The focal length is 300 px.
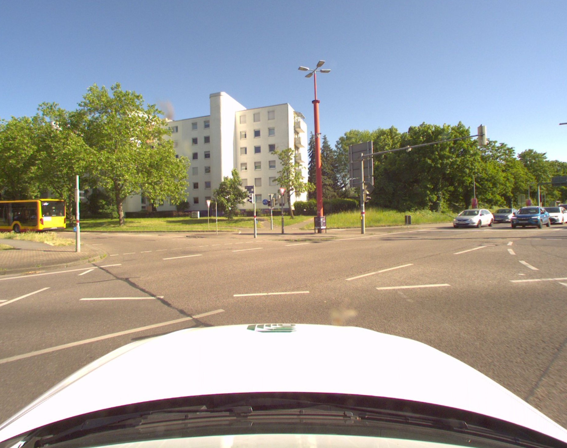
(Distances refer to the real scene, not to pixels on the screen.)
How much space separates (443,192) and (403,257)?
37891mm

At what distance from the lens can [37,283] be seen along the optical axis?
24.2ft

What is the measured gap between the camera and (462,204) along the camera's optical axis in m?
52.1

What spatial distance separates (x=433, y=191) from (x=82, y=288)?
1678 inches

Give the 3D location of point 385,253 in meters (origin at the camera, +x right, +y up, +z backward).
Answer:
(3.66, -1.04, -11.10)

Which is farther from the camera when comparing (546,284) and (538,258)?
(538,258)

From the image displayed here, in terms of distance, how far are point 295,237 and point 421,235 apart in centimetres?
751

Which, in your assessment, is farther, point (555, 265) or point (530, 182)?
point (530, 182)

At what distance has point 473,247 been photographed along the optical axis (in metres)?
12.1

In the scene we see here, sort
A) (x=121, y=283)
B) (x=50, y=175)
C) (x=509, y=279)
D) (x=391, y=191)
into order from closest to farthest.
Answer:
(x=509, y=279)
(x=121, y=283)
(x=50, y=175)
(x=391, y=191)

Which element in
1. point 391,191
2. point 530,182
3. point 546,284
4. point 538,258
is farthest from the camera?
point 530,182

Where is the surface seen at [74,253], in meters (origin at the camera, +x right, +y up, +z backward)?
(-9.33, -1.31, -12.81)

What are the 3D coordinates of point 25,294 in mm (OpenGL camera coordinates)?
(-5652, -1522, -6250)

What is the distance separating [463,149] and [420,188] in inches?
279

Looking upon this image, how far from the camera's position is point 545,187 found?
7518cm

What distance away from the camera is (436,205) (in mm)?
43375

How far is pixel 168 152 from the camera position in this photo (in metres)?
38.1

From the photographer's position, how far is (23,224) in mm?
26762

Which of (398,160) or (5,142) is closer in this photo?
(5,142)

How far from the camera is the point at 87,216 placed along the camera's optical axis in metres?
56.5

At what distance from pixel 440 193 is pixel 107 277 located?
44.4 meters

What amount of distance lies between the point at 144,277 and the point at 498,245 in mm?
13108

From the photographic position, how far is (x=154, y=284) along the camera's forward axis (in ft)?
23.1
